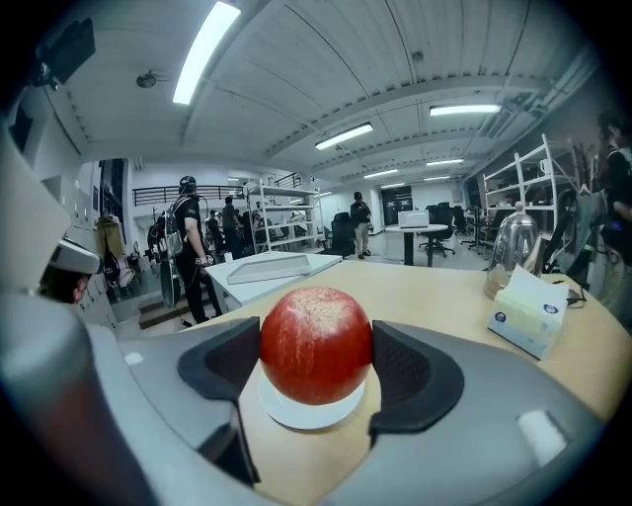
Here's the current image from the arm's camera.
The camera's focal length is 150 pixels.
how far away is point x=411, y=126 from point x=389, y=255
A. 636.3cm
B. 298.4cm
B
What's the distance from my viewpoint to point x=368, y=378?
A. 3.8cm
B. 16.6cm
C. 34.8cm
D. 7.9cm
B
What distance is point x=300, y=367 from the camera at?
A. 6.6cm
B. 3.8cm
A
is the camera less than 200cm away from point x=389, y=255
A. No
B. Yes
A
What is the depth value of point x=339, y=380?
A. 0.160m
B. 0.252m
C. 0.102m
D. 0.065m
D
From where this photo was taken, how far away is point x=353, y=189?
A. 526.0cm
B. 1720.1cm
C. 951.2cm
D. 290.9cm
A
